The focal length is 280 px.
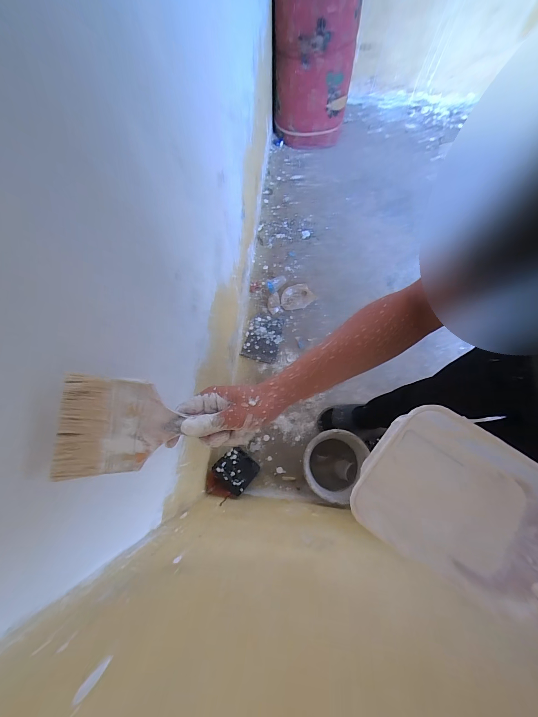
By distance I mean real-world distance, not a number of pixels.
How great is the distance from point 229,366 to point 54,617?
0.952 meters

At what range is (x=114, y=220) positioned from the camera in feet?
4.856

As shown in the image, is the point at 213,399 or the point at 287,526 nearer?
the point at 213,399

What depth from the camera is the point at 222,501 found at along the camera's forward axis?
31.91 inches

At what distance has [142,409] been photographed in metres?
0.286

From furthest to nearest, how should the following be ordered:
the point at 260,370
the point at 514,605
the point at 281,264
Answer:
the point at 281,264 → the point at 260,370 → the point at 514,605

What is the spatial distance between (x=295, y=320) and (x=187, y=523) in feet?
3.078

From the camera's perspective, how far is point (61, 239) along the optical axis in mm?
1629

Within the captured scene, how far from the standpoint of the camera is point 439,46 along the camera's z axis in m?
1.404

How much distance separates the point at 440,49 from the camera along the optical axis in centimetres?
141.7

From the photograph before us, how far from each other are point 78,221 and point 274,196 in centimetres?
109.0

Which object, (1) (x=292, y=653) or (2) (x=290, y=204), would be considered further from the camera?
(2) (x=290, y=204)

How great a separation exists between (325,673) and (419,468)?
0.217 meters

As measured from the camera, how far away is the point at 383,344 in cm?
36.5

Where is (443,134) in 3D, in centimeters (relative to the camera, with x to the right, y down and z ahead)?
(103.1, -132.2, 163.1)

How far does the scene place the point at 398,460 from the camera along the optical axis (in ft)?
0.883

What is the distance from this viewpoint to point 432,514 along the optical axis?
0.263 m

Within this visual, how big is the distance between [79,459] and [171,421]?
86 millimetres

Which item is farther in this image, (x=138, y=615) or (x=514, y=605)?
(x=138, y=615)

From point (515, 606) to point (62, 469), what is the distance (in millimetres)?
404

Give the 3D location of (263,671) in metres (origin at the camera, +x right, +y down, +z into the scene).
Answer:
(-0.006, 0.296, 0.262)

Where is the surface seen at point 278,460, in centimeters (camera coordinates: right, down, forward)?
(3.9, 41.9, 113.9)

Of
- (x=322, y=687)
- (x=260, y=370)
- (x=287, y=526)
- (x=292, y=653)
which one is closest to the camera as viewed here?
(x=322, y=687)
